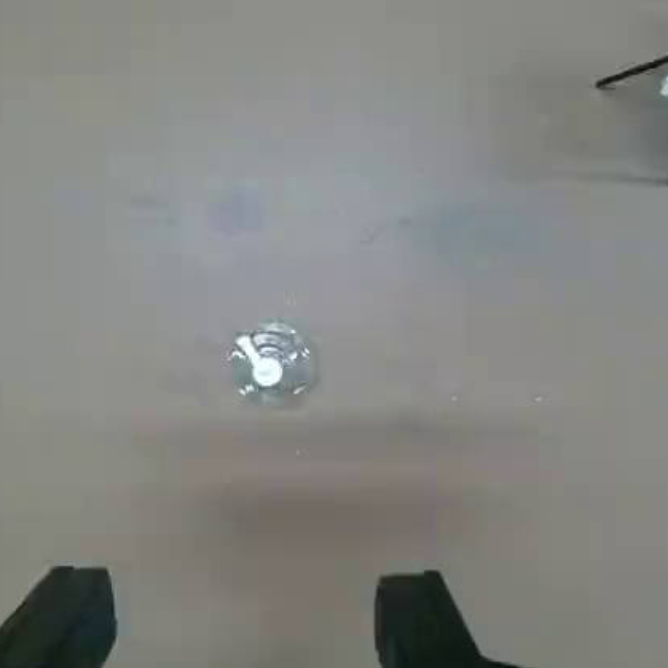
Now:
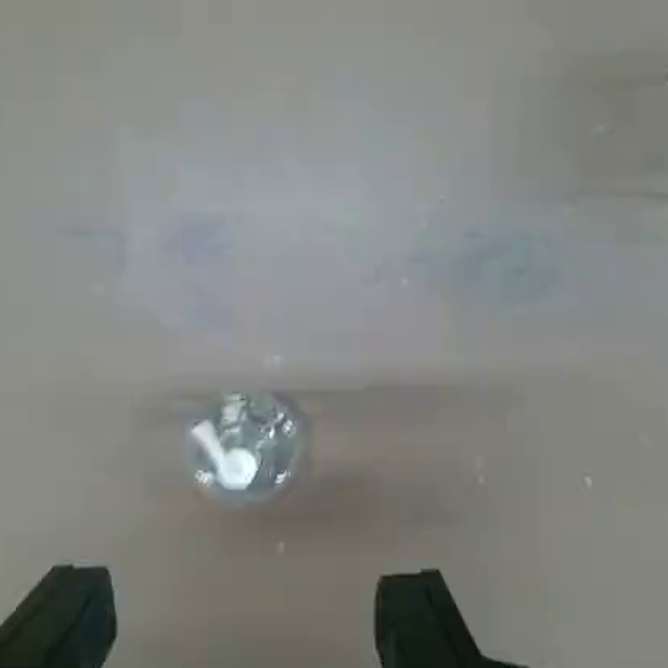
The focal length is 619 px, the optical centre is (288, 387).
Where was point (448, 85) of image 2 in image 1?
[428, 92]
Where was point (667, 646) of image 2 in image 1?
[602, 531]
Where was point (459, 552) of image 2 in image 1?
[438, 455]
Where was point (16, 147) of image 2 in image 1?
[98, 138]
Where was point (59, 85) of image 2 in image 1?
[132, 91]
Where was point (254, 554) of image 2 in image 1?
[277, 456]
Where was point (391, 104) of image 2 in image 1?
[384, 106]
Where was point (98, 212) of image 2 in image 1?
[160, 188]
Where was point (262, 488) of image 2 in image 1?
[284, 404]
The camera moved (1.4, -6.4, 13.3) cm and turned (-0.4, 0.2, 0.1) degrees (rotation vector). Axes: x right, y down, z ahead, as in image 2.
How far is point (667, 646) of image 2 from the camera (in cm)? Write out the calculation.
Match in image 1: (602, 531)
Lens distortion: small
Without the rotation = (602, 531) rotated by (0.4, -0.2, -0.1) degrees = (599, 526)
Shift in y = 526 − 646 = -120 px
Pixels from centre = 526 − 387 = 139 px
Depth = (focal length × move down − pixels from centre × move ahead) ÷ shift = (619 × (-6.4) − 139 × 13.3) ÷ (-120) = (-3961.6 − 1848.7) ÷ (-120) = -5810.3 ÷ (-120) = 48.4 cm
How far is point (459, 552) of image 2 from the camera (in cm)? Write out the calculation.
Match in image 1: (438, 455)
Lens distortion: small
Without the rotation = (438, 455) rotated by (0.4, -0.2, -0.1) degrees = (436, 450)
Shift in y = 450 − 552 = -102 px
Pixels from centre = 450 − 387 = 63 px
Depth = (focal length × move down − pixels from centre × move ahead) ÷ shift = (619 × (-6.4) − 63 × 13.3) ÷ (-102) = (-3961.6 − 837.9) ÷ (-102) = -4799.5 ÷ (-102) = 47.1 cm
